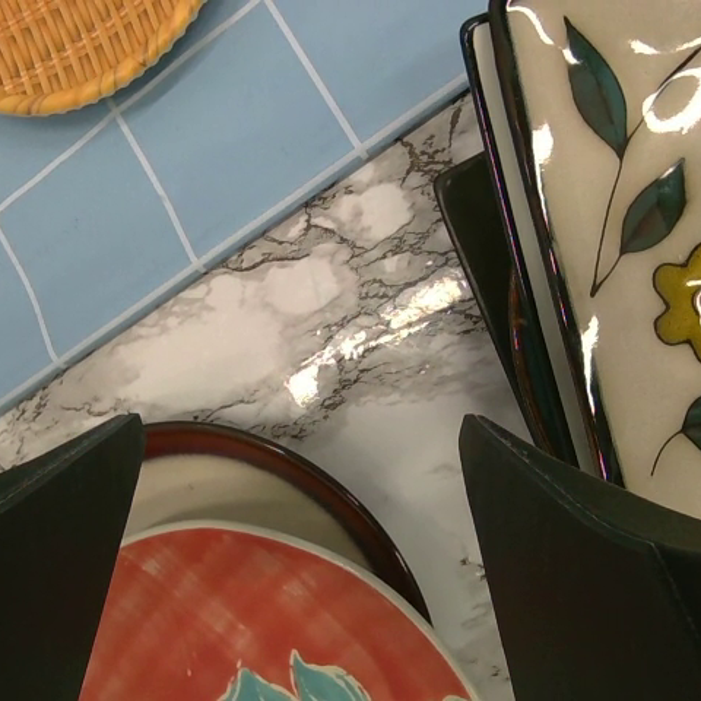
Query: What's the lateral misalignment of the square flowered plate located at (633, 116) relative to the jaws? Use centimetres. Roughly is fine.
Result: 9 cm to the right
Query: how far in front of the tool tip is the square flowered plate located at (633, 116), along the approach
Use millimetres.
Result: 70 mm
